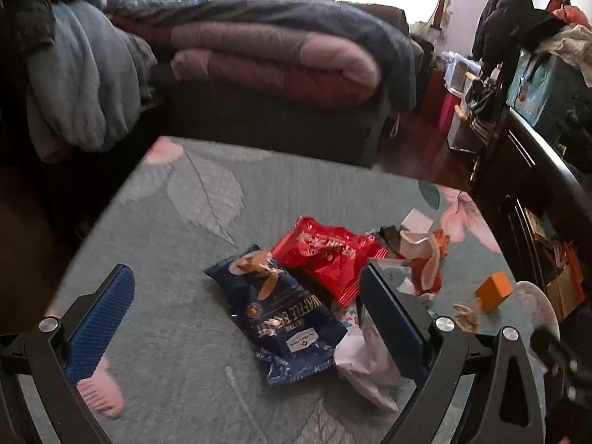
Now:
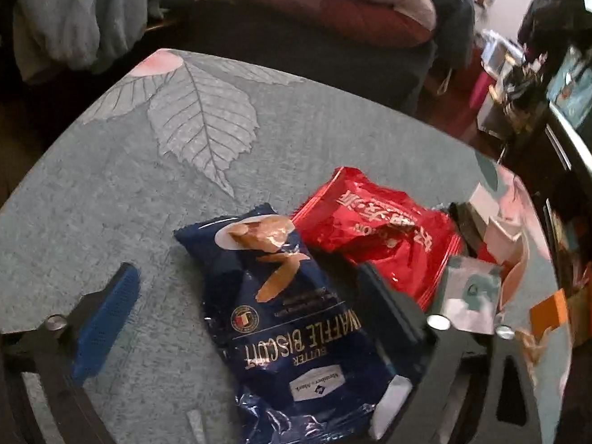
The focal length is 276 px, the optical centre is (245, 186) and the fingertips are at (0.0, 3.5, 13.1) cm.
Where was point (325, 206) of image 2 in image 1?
[289, 242]
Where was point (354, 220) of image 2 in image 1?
[306, 248]
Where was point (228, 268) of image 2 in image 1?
[239, 285]
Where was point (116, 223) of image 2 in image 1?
[163, 267]
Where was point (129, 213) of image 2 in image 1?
[170, 261]
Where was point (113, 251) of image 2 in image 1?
[165, 284]
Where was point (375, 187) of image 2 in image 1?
[320, 227]
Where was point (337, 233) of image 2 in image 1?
[297, 256]
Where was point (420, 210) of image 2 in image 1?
[351, 236]
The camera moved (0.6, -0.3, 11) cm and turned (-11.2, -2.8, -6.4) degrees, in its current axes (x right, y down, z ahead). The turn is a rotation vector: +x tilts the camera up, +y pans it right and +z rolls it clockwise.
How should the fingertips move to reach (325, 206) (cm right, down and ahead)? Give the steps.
In image 1: (289, 242)
Lens distortion: small
Corrected for the turn = (289, 242) rotated by (11.2, 2.8, 6.4) degrees = (298, 193)
Shift in x = 298 - 325 = -27 px
Pixels from centre = 298 - 245 = 53 px
Depth = (focal length * move right - pixels from centre * move ahead) / shift = (276 * 0.6 - 53 * 11) / (-27) = (165.6 - 583) / (-27) = -417.4 / (-27) = 15.5 cm
Right of the camera = (x - centre x) * depth / focal length = (325 - 245) * 15.5 / 276 = 4.5 cm
Down from the camera = (y - centre y) * depth / focal length = (206 - 186) * 15.5 / 276 = 1.1 cm
Offset = (right, down, depth) - fingertips = (4.5, 1.1, 15.5) - (0.0, 3.5, 13.1) = (4.5, -2.4, 2.4) cm
Between the fingers? no
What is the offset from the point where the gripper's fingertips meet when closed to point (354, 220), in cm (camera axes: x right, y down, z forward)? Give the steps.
In image 1: (306, 248)
Lens distortion: too large to triangulate
Depth by eye: about 13.6 cm
Right of the camera: about 5.7 cm
Down from the camera: about 1.8 cm
Offset = (right, down, depth) - fingertips = (5.7, 1.8, 13.6) - (0.0, 3.5, 13.1) = (5.7, -1.7, 0.5) cm
Between the fingers? no
